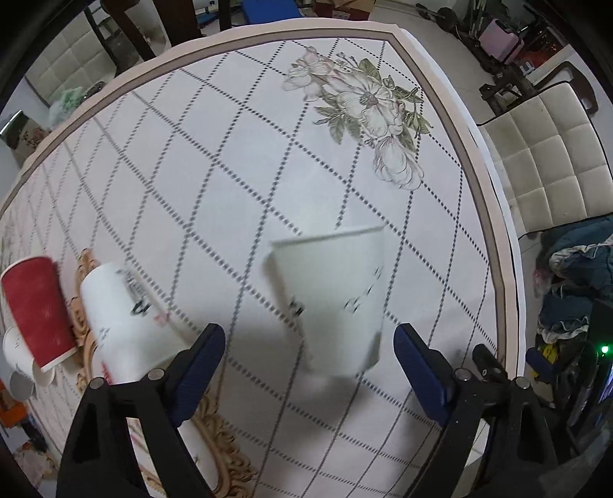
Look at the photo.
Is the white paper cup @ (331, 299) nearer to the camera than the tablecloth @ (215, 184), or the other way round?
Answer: The white paper cup.
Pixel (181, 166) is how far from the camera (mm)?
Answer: About 175 mm.
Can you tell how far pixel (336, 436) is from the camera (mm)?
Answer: About 177 mm.
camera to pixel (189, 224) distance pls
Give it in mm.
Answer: About 174 mm.
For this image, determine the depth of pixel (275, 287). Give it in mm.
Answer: About 179 mm.
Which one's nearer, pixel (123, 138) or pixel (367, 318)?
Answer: Pixel (367, 318).
